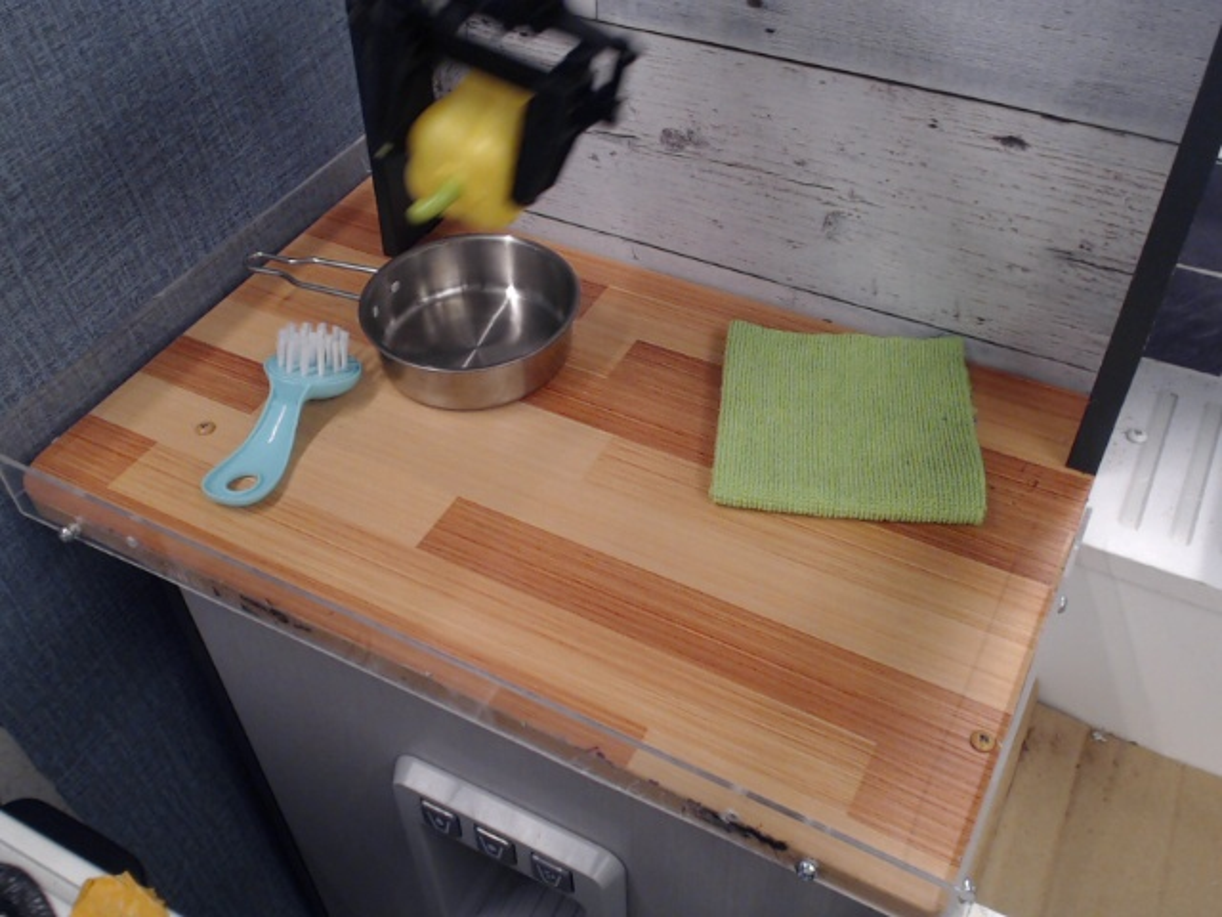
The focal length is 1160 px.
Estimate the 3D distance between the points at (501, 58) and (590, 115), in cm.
3.7
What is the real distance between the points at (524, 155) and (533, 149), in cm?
0.4
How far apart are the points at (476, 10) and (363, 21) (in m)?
0.049
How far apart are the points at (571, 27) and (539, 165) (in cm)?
4.7
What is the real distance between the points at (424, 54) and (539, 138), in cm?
5.3
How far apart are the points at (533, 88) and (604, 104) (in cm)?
2.6
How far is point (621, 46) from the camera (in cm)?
39.1
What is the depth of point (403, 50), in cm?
40.0
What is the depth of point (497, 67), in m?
0.402
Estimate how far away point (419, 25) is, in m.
0.404
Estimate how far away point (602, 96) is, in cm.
39.8
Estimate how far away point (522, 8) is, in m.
0.383
